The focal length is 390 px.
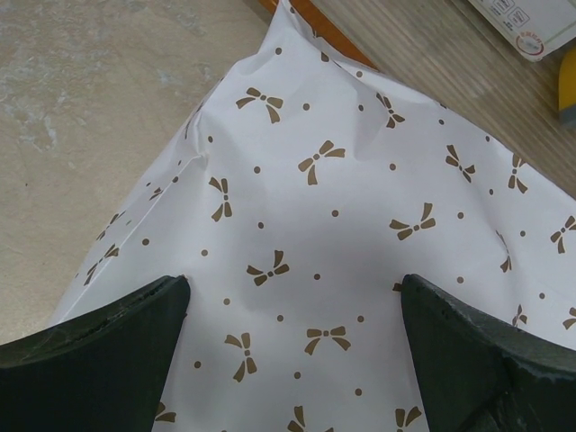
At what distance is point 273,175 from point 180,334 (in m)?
0.067

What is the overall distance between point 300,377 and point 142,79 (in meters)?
0.181

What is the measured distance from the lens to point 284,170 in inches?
5.76

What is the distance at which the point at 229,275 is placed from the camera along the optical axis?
0.473ft

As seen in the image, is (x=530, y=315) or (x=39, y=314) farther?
(x=39, y=314)

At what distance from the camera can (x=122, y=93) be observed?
8.77 inches

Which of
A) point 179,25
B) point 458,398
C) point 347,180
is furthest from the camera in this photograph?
point 179,25

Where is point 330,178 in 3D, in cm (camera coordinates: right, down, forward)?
(1.6, -1.4, 14.6)

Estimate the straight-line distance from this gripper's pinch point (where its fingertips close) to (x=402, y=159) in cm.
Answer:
6.5

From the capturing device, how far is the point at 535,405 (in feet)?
0.195

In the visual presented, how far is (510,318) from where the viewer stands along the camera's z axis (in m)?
0.149

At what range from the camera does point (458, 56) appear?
9.76 inches

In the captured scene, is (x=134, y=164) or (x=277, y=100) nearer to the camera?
(x=277, y=100)

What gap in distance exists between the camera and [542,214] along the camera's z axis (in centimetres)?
16.5

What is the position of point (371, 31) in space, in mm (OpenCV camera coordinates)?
(53, -117, 243)

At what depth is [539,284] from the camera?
0.159 metres

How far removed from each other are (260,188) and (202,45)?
0.425ft

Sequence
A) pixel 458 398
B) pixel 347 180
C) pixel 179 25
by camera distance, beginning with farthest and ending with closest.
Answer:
pixel 179 25 → pixel 347 180 → pixel 458 398

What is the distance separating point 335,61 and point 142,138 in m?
0.118

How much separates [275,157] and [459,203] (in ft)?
0.252

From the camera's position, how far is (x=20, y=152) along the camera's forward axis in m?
0.214

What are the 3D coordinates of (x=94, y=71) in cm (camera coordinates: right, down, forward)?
(-10.7, -8.0, 22.2)

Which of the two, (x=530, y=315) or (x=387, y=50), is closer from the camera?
(x=530, y=315)

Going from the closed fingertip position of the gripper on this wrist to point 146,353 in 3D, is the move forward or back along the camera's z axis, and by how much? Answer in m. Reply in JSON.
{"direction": "back", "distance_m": 0.034}

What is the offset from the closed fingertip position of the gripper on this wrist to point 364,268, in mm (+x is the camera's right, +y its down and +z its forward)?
(28, -5, 0)

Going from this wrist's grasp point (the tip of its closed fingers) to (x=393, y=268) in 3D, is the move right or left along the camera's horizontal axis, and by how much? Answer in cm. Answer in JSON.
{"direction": "right", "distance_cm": 4.0}
